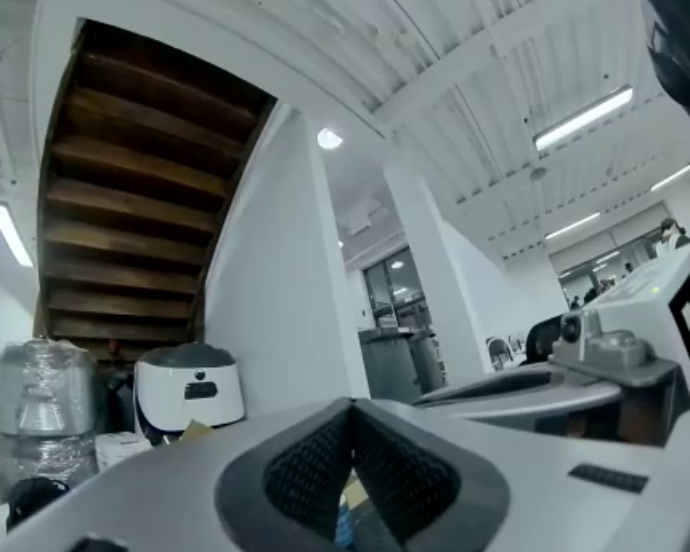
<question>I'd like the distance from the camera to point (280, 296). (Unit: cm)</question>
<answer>Roughly 116.3cm.</answer>
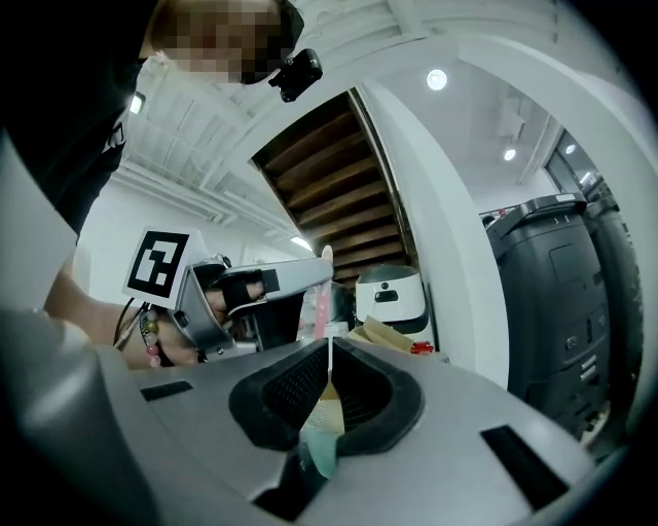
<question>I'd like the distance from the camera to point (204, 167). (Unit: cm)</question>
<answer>Roughly 150.0cm.</answer>
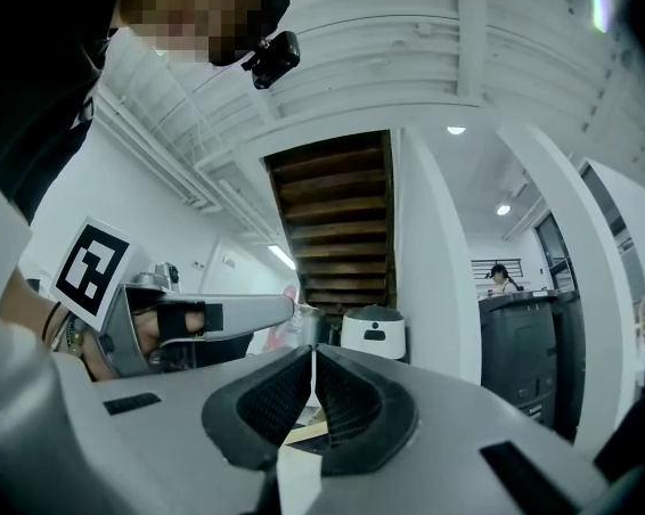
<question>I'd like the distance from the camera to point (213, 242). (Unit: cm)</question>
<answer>Roughly 237.7cm.</answer>
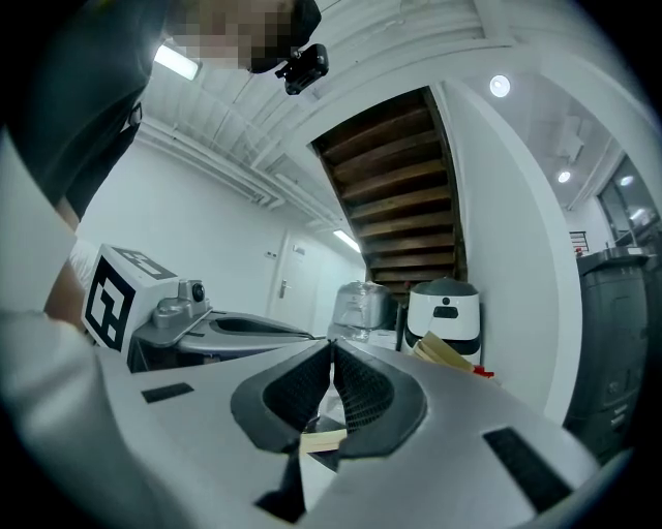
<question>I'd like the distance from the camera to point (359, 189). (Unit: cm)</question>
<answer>Roughly 161.5cm.</answer>
